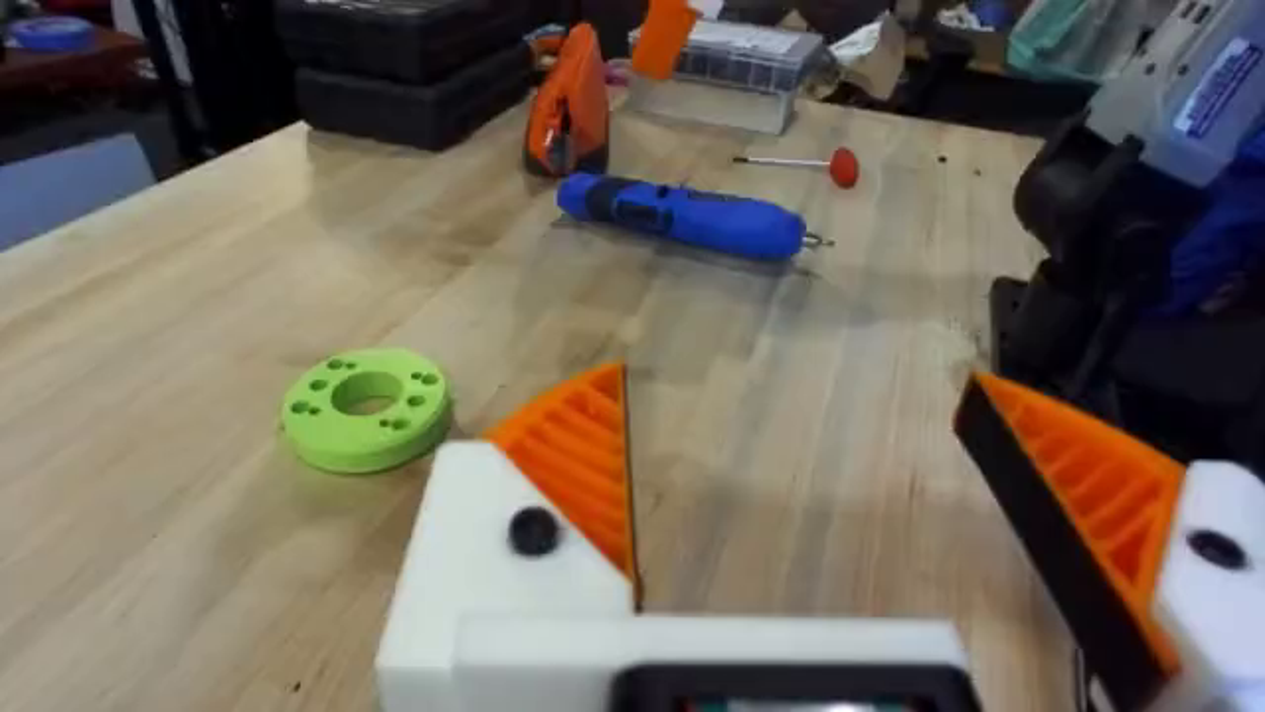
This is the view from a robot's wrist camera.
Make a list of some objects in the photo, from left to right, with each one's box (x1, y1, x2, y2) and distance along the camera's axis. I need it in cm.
1. blue tape roll: [10, 16, 93, 51]; 127.2 cm
2. green plastic ring: [281, 348, 453, 475]; 41.5 cm
3. black plastic case: [296, 42, 534, 150]; 69.7 cm
4. orange tool: [524, 24, 609, 176]; 65.3 cm
5. blue electric screwdriver: [557, 172, 832, 261]; 55.5 cm
6. orange tool: [733, 146, 860, 188]; 71.6 cm

